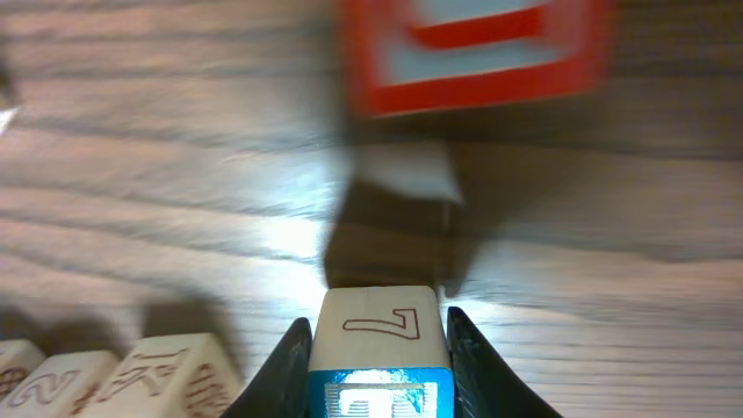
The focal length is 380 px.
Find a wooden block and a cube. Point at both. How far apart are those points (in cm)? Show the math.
Wooden block: pixel (174, 381), depth ≈ 11.0 cm
Cube: pixel (380, 366), depth ≈ 7.8 cm
Gap across the image ≈ 6.2 cm
Depth gap = 11.0 − 7.8 = 3.2 cm
Distance = √(gap across the image² + depth gap²) = √(6.2² + 3.2²) = 7.0 cm
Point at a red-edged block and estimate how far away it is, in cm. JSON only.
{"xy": [445, 53], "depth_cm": 4.7}
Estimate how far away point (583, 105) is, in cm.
7.6
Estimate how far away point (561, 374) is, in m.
0.11
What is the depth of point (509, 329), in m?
0.11
